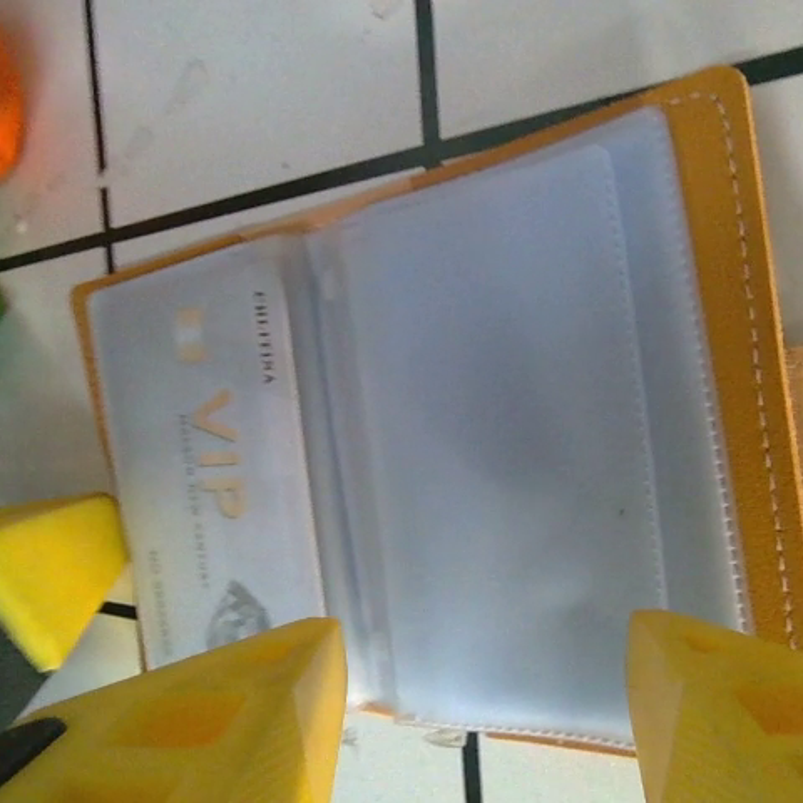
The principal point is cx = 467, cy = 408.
- What is the vector from the point where the gripper's fingertips close together to the pale VIP card? Camera axes: x right, y down, z forward. Unit: meters.
= (-0.057, -0.018, 0.048)
